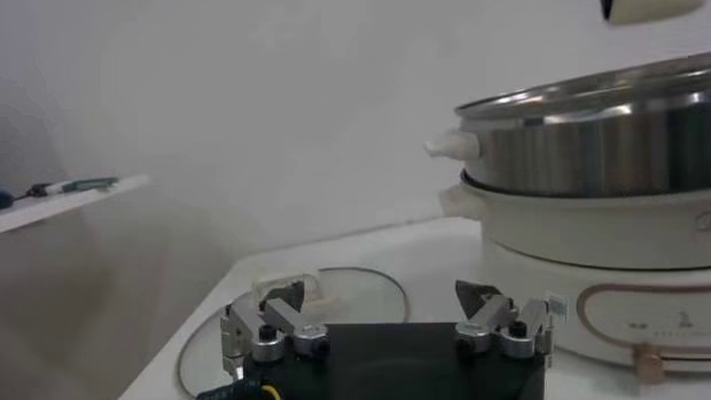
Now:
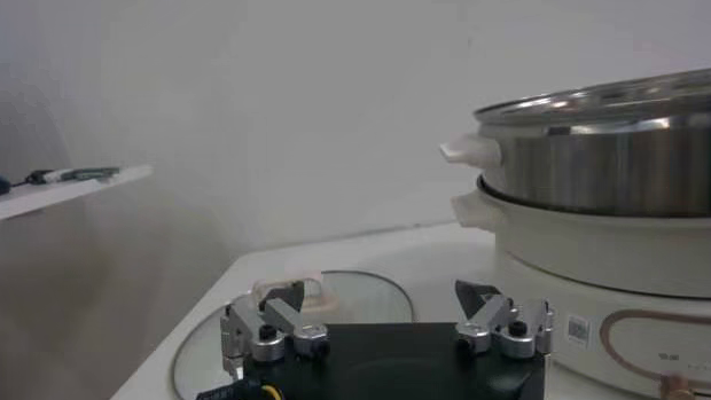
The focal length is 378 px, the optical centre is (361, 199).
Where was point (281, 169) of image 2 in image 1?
[276, 171]
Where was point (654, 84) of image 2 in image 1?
[622, 76]
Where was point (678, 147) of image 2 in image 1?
[639, 130]
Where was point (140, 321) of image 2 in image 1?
[143, 327]
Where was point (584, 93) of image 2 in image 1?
[559, 87]
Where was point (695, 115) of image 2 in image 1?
[652, 100]
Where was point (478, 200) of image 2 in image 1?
[462, 191]
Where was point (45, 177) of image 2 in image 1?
[46, 189]
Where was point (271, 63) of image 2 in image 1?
[262, 69]
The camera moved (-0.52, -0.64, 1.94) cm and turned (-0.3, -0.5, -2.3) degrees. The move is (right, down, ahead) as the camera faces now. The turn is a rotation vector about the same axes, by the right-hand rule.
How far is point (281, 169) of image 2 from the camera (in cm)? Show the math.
Same point in image 1: (276, 171)
Lens distortion: small
With the camera's turn undone = (276, 171) rotated by (0.3, 0.5, 2.3) degrees = (281, 166)
Shift in y = 166 − 169 = -3 px, too small to triangulate
Depth by eye ≈ 72.0 cm
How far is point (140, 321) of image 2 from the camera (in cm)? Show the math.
Same point in image 1: (143, 327)
Lens distortion: small
With the camera's turn undone = (143, 327) rotated by (0.3, 0.5, 2.3) degrees = (143, 315)
Shift in y = 315 − 321 = -6 px, too small to triangulate
Depth by eye ≈ 82.8 cm
